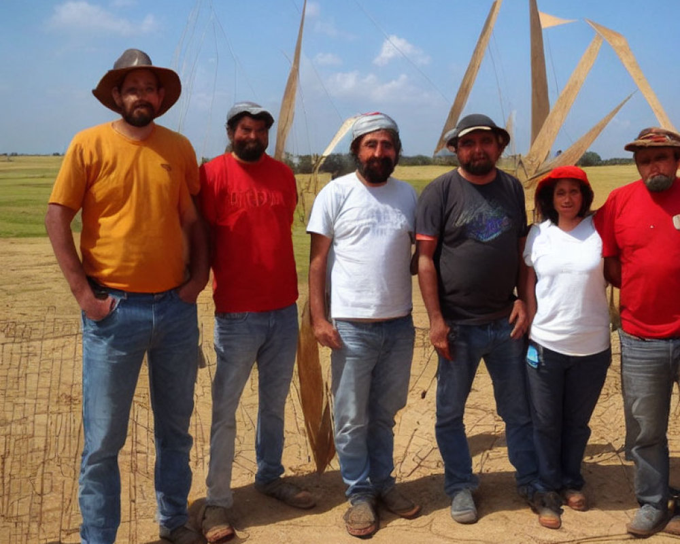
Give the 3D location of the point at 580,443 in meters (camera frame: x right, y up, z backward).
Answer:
(1.18, -0.85, -3.34)

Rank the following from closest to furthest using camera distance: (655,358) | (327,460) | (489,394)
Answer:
1. (655,358)
2. (327,460)
3. (489,394)

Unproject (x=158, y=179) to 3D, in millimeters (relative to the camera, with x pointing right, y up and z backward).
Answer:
(-767, 393, -2867)

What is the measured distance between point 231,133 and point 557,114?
2.38 metres

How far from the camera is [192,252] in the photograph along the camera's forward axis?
3125 mm

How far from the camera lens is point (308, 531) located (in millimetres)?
3338

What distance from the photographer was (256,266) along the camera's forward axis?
3.16 meters

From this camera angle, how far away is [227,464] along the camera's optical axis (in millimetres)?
3318

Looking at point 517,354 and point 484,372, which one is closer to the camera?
point 517,354

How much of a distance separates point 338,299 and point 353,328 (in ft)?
0.50

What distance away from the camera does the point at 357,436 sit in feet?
10.8

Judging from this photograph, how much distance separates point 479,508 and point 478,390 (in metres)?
2.09

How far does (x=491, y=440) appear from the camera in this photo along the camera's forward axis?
463 centimetres

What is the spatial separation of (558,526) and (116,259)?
239 cm

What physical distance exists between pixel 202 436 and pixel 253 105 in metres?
2.50

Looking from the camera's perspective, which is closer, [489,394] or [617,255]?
[617,255]

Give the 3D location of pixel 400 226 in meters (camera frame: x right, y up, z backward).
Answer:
(0.28, 0.21, -3.16)

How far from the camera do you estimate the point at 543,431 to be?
10.8 feet

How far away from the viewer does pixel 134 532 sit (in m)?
3.44

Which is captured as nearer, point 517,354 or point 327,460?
point 517,354

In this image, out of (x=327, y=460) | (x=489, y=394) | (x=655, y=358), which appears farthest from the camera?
(x=489, y=394)

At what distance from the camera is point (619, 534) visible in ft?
10.5

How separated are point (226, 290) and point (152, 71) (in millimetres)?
1021
